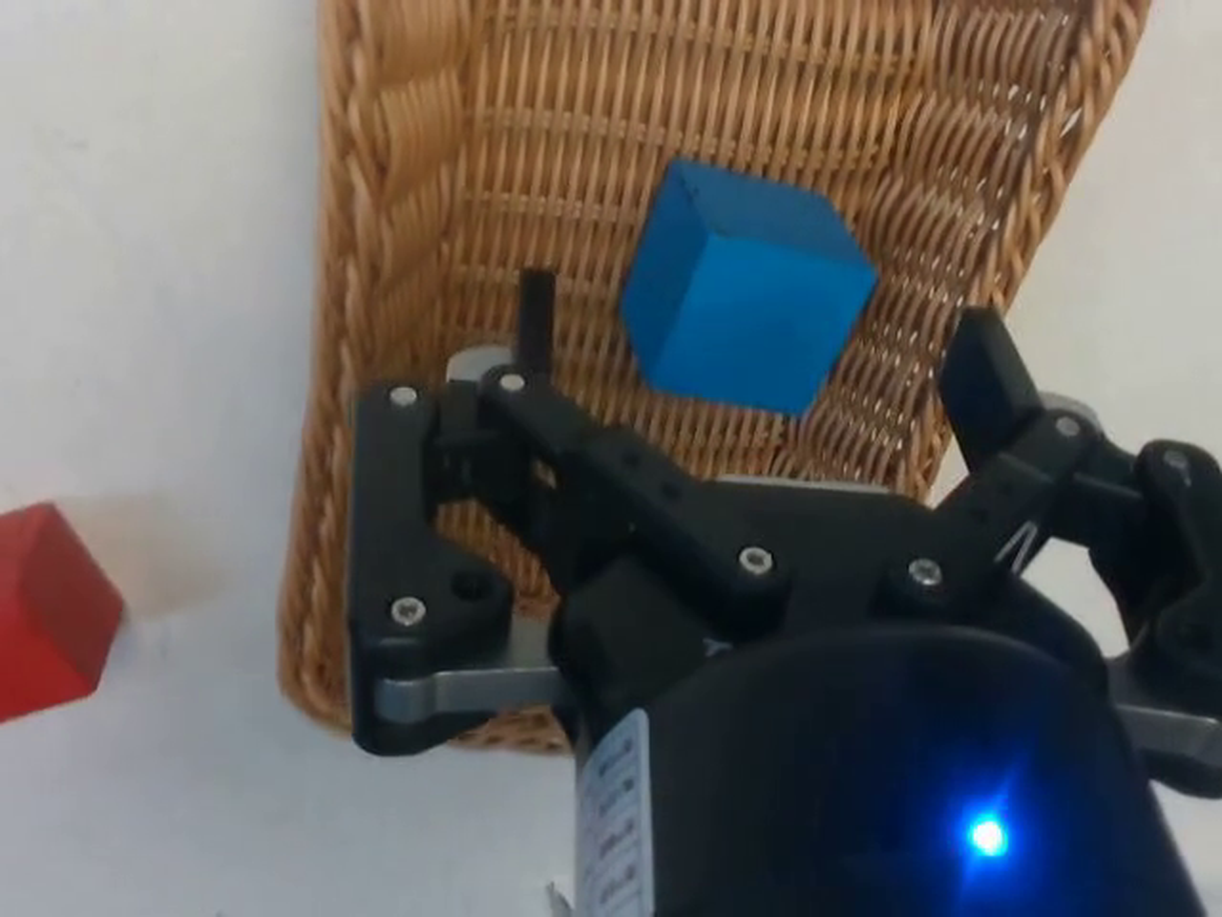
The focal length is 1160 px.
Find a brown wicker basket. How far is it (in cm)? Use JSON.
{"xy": [401, 230], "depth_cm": 31.1}
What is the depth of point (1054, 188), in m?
0.31
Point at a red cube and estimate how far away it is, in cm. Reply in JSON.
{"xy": [48, 612], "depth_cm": 37.6}
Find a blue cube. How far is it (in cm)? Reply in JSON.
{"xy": [747, 289], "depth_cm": 30.8}
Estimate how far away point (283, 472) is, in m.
0.40
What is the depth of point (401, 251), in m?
0.32
